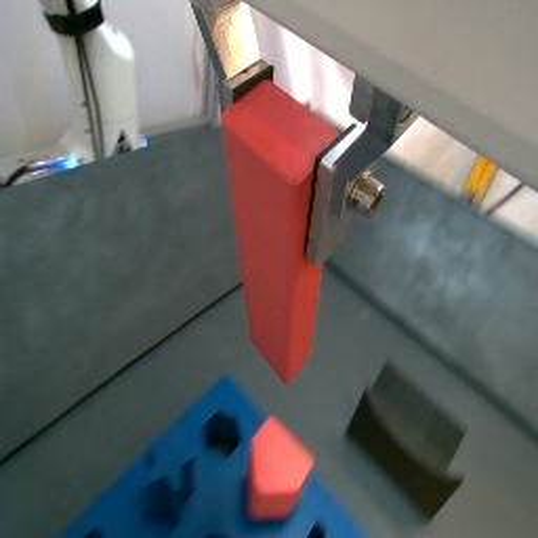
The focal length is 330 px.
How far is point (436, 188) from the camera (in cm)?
61.8
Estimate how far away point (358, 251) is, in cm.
64.5
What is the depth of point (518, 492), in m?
0.43
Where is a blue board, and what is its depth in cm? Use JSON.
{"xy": [181, 465], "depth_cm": 28.1}
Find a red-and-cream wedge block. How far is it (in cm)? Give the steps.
Position in the image: (274, 469)
Edge pixels: (248, 467), (310, 472)
Span in the image = sqrt((310 - 248)^2 + (472 - 467)^2) = 62 px
Real span: about 5.7 cm
Depth = focal length * real span / span in the image = 330 * 5.7 / 62 = 30.3 cm
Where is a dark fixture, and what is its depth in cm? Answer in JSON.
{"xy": [410, 431], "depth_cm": 45.5}
